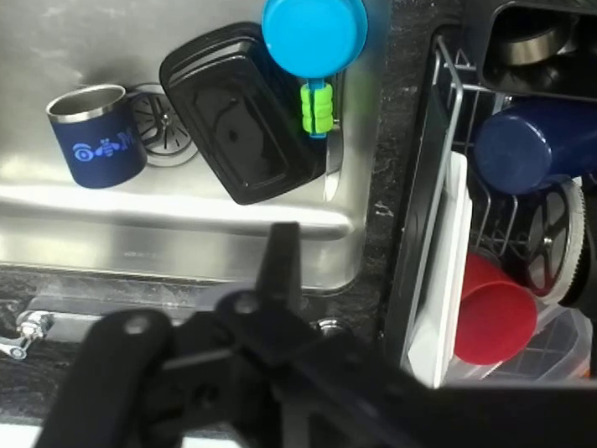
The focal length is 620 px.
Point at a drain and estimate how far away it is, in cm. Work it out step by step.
Position in the image: (164, 133)
Edge pixels: (148, 83), (175, 166)
Apparent span = sqrt((175 - 148)**2 + (166 - 83)**2) = 87 px
Actual span ~ 11.2 cm
Depth = focal length * actual span / apparent span = 620 * 11.2 / 87 = 79.8 cm
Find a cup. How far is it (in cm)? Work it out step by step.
Position in the image: (90, 112)
Edge pixels: (82, 89), (113, 184)
Apparent span = sqrt((113 - 82)**2 + (184 - 89)**2) = 100 px
Actual span ~ 11.5 cm
Depth = focal length * actual span / apparent span = 620 * 11.5 / 100 = 71.3 cm
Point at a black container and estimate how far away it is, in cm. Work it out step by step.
Position in the image: (231, 91)
Edge pixels: (200, 36), (291, 189)
Apparent span = sqrt((291 - 200)**2 + (189 - 36)**2) = 178 px
Actual span ~ 21.0 cm
Depth = focal length * actual span / apparent span = 620 * 21.0 / 178 = 73.1 cm
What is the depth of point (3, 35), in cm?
69.2
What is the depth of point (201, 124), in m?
0.714
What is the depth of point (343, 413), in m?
0.084
